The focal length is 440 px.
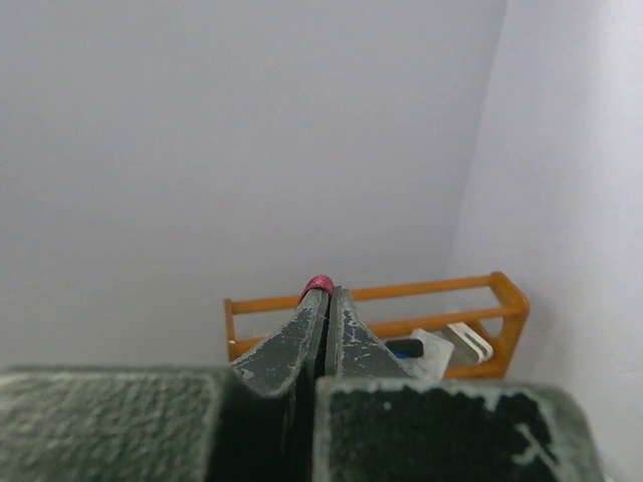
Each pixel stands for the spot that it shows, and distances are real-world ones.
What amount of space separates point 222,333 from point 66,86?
476 mm

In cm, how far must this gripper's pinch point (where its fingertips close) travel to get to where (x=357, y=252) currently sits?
76.0

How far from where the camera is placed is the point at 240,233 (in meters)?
0.760

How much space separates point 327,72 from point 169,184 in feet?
0.999

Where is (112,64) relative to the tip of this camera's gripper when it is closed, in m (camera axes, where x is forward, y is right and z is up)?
(0.424, -0.272, 0.244)

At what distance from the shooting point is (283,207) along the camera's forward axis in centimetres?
77.7

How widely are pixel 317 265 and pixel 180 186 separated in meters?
0.315

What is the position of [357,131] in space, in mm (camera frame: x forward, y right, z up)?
(778, 65, 197)

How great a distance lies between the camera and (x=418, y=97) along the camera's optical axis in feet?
2.641

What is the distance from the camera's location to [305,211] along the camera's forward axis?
2.633ft

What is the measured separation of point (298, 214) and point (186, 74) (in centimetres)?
29.8

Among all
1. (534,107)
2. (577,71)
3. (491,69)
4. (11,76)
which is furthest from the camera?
(491,69)

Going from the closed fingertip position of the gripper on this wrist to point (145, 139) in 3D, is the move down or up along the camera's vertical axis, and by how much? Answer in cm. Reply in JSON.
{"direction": "up", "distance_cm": 16.2}

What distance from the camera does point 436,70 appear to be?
79.6 centimetres

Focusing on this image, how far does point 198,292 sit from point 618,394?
2.549 ft

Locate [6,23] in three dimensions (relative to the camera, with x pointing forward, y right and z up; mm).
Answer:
(513, -354, 245)

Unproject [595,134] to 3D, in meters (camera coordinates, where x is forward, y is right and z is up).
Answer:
(0.692, 0.459, 0.180)

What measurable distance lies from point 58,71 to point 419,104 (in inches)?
22.56

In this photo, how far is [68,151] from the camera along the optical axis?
23.39 inches

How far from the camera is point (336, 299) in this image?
0.410ft

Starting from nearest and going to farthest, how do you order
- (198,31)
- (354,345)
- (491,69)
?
(354,345)
(198,31)
(491,69)

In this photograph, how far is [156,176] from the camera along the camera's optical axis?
65.7 cm

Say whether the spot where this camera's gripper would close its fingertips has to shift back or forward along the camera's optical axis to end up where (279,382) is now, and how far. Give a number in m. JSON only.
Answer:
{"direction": "back", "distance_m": 0.077}

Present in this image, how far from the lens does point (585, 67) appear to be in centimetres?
68.4

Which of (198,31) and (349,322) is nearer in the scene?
(349,322)

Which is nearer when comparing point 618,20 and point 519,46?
point 618,20

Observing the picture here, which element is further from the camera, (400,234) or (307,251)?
(400,234)
